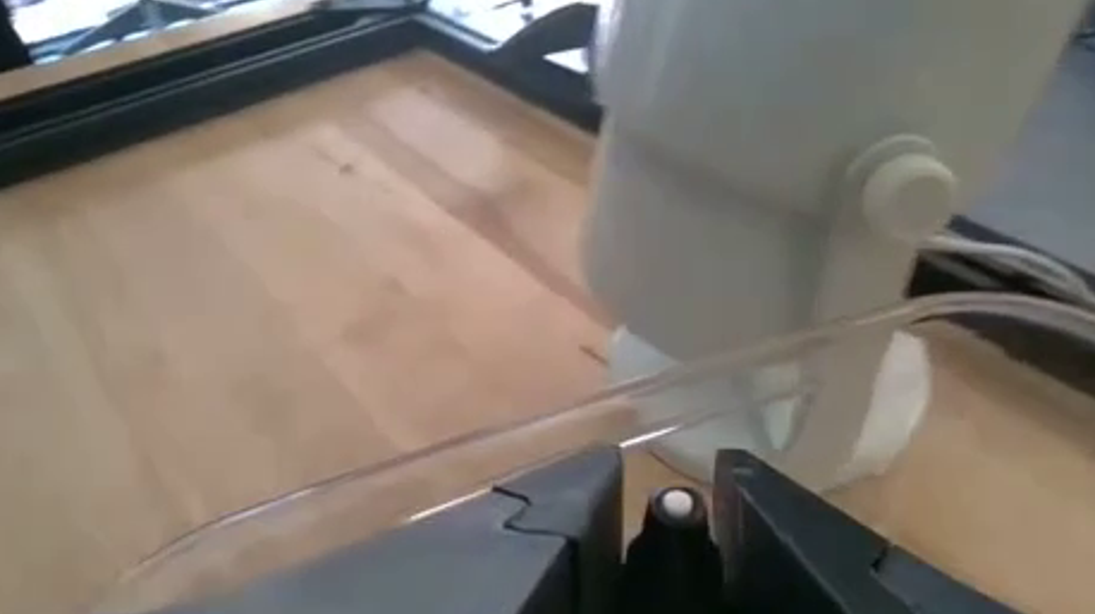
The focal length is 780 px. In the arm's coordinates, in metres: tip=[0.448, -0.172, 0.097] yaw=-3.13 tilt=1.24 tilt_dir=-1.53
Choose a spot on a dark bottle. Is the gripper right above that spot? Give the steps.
Dark bottle: at (675, 608)
Where the gripper would land: below the image
Offset right in the image ≈ -0.002 m
Offset up in the image ≈ -0.024 m (measured parallel to the ground, though from here the point appears above the landing spot)
Image right, in the arm's axes = (cos(yaw), sin(yaw)) = (cos(-3.13), sin(-3.13)) = (-1.000, -0.012)
Image up, in the arm's axes = (-sin(yaw), cos(yaw)) = (0.012, -1.000)
Move = offset right × image right + offset up × image up = -0.002 × (-1.000, -0.012) + (-0.024) × (0.012, -1.000) = (0.002, 0.024) m
New position = tip + move = (0.448, -0.172) + (0.002, 0.024) = (0.450, -0.148) m
Length of the move = √(0.002² + 0.024²) = 0.024 m
Lined up (within 0.02 m)? 0.024 ≥ 0.02, so no
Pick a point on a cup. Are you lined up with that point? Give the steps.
Cup: at (828, 130)
Where the gripper would land: below the image
Offset right in the image ≈ 0.037 m
Offset up in the image ≈ 0.076 m
Image right, in the arm's axes = (cos(yaw), sin(yaw)) = (cos(-3.13), sin(-3.13)) = (-1.000, -0.012)
Image up, in the arm's axes = (-sin(yaw), cos(yaw)) = (0.012, -1.000)
Move = offset right × image right + offset up × image up = 0.037 × (-1.000, -0.012) + 0.076 × (0.012, -1.000) = (-0.036, -0.076) m
New position = tip + move = (0.448, -0.172) + (-0.036, -0.076) = (0.412, -0.248) m
Length of the move = √((-0.036)² + (-0.076)²) = 0.084 m
Lined up (within 0.02 m)? 0.084 ≥ 0.02, so no
